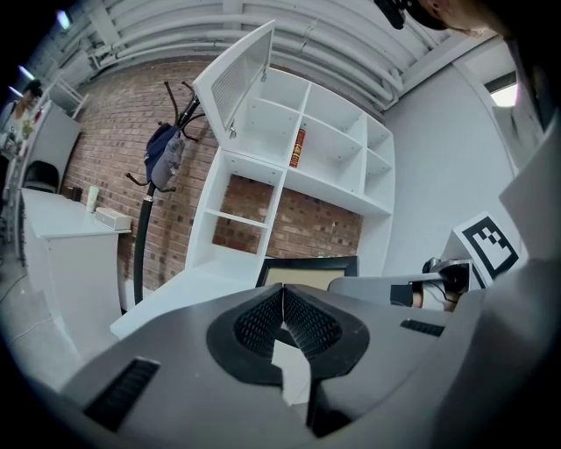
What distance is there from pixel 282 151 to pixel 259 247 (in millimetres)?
600

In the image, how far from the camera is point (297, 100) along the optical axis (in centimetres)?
71.6

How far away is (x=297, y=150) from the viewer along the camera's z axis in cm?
62.7

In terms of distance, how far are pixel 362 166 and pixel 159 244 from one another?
1328 millimetres

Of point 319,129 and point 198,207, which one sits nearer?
point 198,207

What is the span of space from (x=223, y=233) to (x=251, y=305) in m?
0.779

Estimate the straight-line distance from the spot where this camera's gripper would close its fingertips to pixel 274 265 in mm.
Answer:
105

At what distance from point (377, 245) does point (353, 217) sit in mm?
305

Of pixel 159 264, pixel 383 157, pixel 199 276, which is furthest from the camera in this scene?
pixel 383 157

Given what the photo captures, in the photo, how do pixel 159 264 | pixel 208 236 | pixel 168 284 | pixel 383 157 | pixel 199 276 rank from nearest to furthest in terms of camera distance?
pixel 168 284 < pixel 199 276 < pixel 208 236 < pixel 159 264 < pixel 383 157

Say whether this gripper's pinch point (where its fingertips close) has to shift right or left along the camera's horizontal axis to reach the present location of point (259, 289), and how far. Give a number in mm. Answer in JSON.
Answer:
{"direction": "left", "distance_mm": 25}

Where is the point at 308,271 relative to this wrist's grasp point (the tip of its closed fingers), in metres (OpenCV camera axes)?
(0.029, 0.013, 0.061)

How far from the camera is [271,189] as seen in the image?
0.844 meters

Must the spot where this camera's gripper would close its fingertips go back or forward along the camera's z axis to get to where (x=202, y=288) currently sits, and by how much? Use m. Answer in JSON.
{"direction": "forward", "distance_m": 0.267}

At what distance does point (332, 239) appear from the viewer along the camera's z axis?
0.944 metres

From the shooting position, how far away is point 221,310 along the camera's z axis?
0.216ft

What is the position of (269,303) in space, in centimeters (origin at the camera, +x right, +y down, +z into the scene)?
(-0.8, 5.9, 8.7)

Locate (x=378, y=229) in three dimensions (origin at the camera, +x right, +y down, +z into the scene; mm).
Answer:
(653, 46, 771)

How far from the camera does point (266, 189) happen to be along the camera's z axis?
2.745 feet

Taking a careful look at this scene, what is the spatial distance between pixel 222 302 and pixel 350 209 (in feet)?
3.142

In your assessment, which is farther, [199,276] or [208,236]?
[208,236]

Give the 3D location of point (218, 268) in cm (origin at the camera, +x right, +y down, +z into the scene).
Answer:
(-28.2, 21.1, 55.3)

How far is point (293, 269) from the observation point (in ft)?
0.612

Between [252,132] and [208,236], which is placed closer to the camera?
[208,236]

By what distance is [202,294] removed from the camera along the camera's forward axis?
0.347 metres

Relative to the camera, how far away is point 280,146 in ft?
2.532

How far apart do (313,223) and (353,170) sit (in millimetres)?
430
